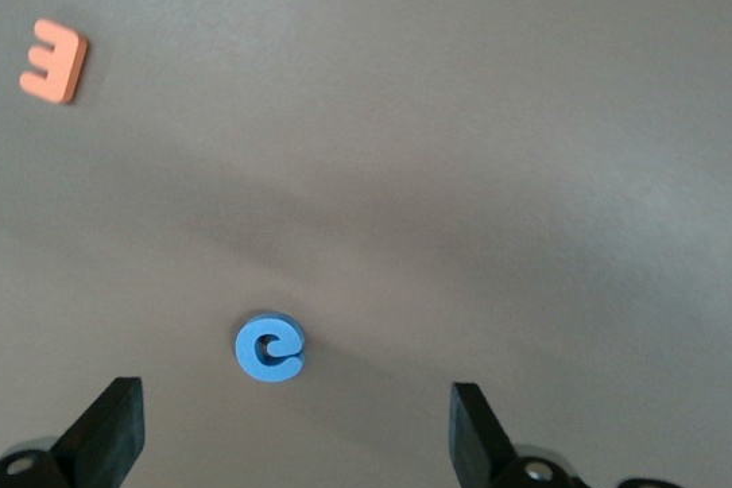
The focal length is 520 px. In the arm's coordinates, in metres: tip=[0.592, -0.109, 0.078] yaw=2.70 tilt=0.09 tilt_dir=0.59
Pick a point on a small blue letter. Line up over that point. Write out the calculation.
Small blue letter: at (270, 341)
Spot straight below the gripper: (316, 313)
Gap right in the picture ≈ -0.022 m
Gap up in the picture ≈ -0.012 m
Picture right, in the arm's axes = (cos(yaw), sin(yaw)) = (cos(2.70), sin(2.70)) = (-0.904, 0.427)
Picture up, in the arm's axes = (-sin(yaw), cos(yaw)) = (-0.427, -0.904)
Move = gap right × picture right + gap up × picture up = -0.022 × (-0.904, 0.427) + (-0.012) × (-0.427, -0.904) = (0.025, 0.001) m
Goal = tip + move = (0.592, -0.109) + (0.025, 0.001) = (0.617, -0.108) m
Length of the move = √(0.025² + 0.001²) = 0.025 m
Lined up already (within 0.02 m)? 0.025 ≥ 0.02, so no
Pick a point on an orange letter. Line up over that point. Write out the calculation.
Orange letter: at (61, 62)
Spot straight below the gripper: (316, 313)
Gap right in the picture ≈ -0.106 m
Gap up in the picture ≈ 0.116 m
Picture right, in the arm's axes = (cos(yaw), sin(yaw)) = (cos(2.70), sin(2.70)) = (-0.904, 0.427)
Picture up, in the arm's axes = (-sin(yaw), cos(yaw)) = (-0.427, -0.904)
Move = gap right × picture right + gap up × picture up = -0.106 × (-0.904, 0.427) + 0.116 × (-0.427, -0.904) = (0.046, -0.150) m
Goal = tip + move = (0.592, -0.109) + (0.046, -0.150) = (0.638, -0.259) m
Length of the move = √(0.046² + (-0.150)²) = 0.157 m
Lined up already (within 0.02 m)? 0.157 ≥ 0.02, so no
